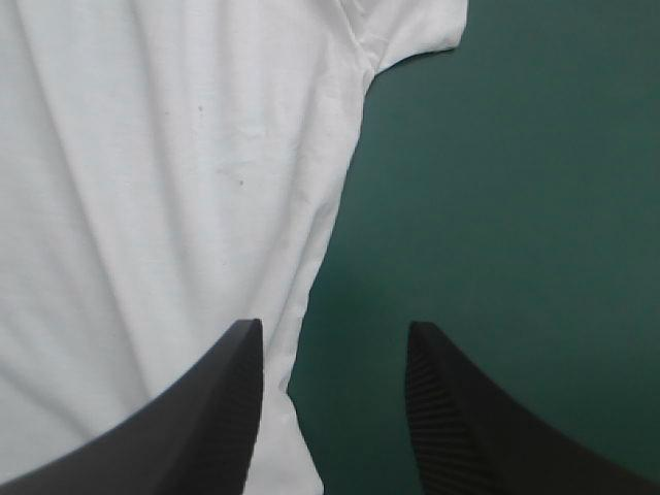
How far in front of the tool tip does the T-shirt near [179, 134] sit along the gripper's axis, ignoring sideways offset? Reply in plain English. Answer: 8.2 in ahead.
Move the end effector until it points at the T-shirt — how far in each direction, sideways and vertical? Reply in plain English. Answer: Correction is 3.7 in to the left and 0.5 in up.
